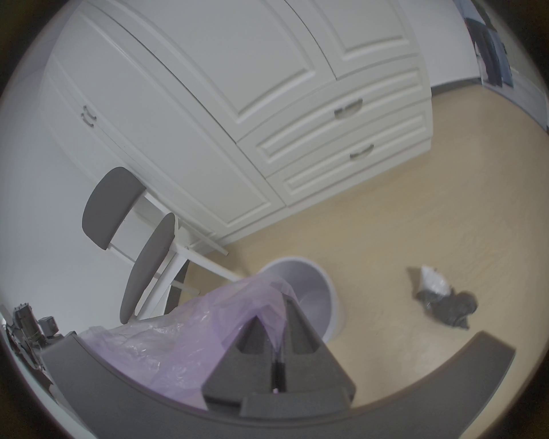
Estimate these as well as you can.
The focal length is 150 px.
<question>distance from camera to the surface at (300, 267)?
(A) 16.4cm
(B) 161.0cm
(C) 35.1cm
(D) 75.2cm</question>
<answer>(C) 35.1cm</answer>
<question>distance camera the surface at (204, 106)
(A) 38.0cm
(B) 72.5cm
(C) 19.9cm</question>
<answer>(A) 38.0cm</answer>
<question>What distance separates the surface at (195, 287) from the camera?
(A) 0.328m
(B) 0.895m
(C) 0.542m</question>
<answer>(B) 0.895m</answer>
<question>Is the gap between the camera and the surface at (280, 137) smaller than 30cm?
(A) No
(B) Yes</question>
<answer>(A) No</answer>
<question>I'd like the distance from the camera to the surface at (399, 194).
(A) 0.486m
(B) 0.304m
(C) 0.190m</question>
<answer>(A) 0.486m</answer>
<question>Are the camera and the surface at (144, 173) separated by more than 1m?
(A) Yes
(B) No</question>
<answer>(B) No</answer>
